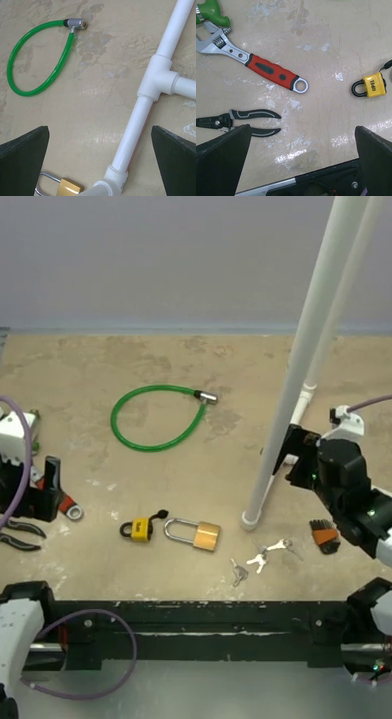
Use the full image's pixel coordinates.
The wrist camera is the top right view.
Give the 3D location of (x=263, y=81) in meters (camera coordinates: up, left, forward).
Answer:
(0.034, 0.062, 0.375)

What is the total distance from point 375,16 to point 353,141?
27.3 cm

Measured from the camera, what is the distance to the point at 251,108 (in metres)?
0.377

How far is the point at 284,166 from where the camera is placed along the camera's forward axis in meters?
0.375

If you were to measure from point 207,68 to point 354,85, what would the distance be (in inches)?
12.04

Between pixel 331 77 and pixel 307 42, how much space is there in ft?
0.287

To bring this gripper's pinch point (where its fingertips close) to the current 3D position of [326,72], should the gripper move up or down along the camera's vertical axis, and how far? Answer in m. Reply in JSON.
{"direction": "up", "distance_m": 0.079}

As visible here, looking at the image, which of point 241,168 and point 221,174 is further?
point 241,168

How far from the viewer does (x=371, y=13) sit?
0.360 meters

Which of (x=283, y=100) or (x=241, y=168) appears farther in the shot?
(x=283, y=100)

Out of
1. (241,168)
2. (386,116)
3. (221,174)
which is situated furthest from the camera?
(386,116)

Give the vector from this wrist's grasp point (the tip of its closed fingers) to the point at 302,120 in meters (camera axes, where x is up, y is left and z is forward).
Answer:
(-0.021, -0.011, 0.224)

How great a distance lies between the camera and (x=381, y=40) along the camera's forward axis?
0.359 meters

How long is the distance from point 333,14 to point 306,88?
0.546 feet

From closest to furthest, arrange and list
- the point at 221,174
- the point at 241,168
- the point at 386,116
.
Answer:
the point at 221,174
the point at 241,168
the point at 386,116

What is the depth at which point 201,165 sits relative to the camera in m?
0.084

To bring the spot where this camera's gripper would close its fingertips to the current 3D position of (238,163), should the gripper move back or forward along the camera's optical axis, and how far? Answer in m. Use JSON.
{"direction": "back", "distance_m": 0.023}

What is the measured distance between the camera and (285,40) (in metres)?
0.371

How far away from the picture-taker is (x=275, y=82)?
0.363 metres

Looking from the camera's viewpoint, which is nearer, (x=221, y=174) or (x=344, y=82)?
(x=221, y=174)

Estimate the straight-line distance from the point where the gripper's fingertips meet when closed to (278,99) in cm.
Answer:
23.0

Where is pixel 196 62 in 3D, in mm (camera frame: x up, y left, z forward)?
(72, 200, 383)

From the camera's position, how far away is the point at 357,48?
362 millimetres

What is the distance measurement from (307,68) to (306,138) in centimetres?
14.8

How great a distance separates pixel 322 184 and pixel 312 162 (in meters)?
0.048

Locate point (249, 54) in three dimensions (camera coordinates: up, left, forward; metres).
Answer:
(0.088, 0.089, 0.365)

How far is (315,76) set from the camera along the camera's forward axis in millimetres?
369
